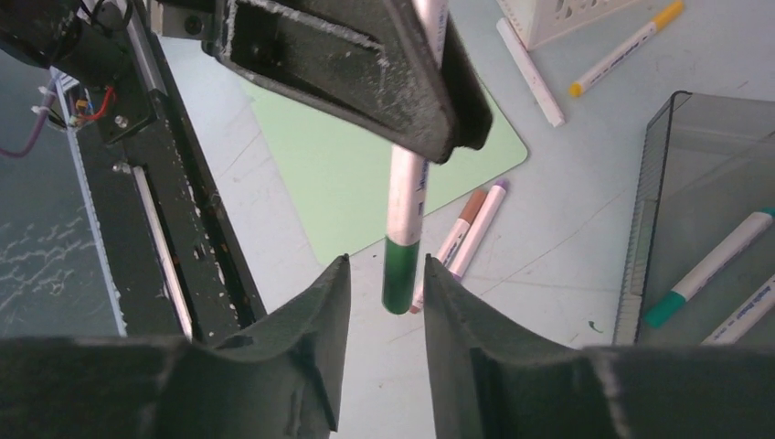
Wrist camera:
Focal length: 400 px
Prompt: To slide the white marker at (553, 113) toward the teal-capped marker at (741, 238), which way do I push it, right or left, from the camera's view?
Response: Right.

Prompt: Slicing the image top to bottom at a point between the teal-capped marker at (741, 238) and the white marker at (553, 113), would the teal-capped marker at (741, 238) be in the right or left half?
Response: Right.

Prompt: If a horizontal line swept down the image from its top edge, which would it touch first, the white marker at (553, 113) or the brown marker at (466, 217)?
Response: The white marker.

